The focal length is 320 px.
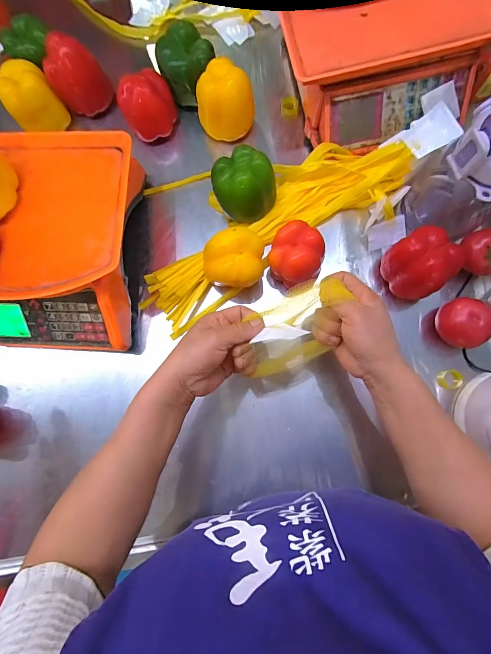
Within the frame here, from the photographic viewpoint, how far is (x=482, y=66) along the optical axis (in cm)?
48.2

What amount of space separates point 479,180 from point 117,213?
1.396ft

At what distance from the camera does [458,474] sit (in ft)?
0.98

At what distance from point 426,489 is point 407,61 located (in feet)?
1.69

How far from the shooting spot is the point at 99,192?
413mm

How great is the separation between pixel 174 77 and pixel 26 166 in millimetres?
262

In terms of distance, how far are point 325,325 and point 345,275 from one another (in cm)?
6.3

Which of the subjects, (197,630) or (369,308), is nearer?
(197,630)

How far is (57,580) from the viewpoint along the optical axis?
265 mm

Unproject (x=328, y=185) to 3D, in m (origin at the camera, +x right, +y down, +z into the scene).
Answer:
(0.128, -0.218, 0.491)

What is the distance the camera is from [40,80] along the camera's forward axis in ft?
1.64

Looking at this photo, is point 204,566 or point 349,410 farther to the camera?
point 349,410

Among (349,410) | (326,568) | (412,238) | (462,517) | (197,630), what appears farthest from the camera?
(349,410)

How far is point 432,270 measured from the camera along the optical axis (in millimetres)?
404

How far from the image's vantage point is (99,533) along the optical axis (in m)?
0.30

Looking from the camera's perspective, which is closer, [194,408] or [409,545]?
[409,545]

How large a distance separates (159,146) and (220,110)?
5.66 inches

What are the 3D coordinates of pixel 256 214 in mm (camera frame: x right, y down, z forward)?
(16, -166, 472)

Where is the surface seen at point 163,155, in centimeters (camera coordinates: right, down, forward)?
(-14.7, -30.7, 57.0)

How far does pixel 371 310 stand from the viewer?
0.33 m

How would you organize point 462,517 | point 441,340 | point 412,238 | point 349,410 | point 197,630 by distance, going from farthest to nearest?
point 349,410 → point 441,340 → point 412,238 → point 462,517 → point 197,630

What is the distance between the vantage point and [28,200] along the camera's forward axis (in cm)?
42.7

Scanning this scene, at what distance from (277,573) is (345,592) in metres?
0.04
